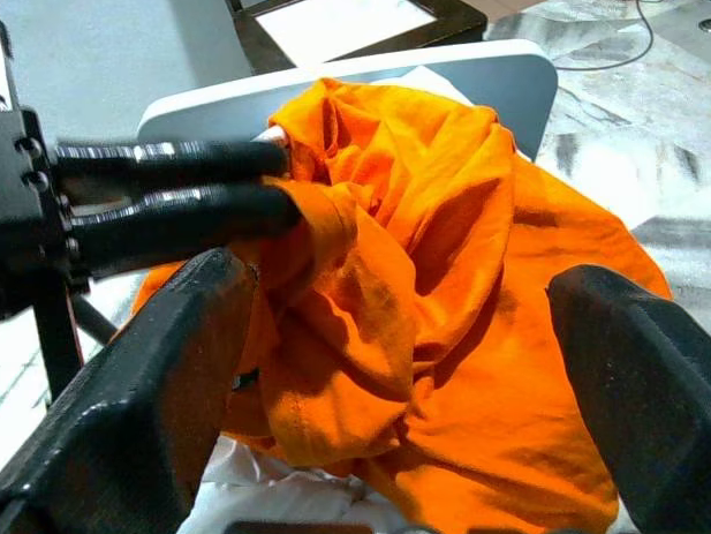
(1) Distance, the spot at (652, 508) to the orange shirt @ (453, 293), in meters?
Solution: 0.162 meters
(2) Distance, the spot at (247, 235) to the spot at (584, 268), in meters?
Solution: 0.105 meters
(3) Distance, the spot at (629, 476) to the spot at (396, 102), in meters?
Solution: 0.270 meters
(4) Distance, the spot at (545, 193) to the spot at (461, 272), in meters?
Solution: 0.067 meters
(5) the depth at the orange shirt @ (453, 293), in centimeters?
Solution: 22.8 centimeters
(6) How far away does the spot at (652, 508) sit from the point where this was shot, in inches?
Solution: 2.7 inches
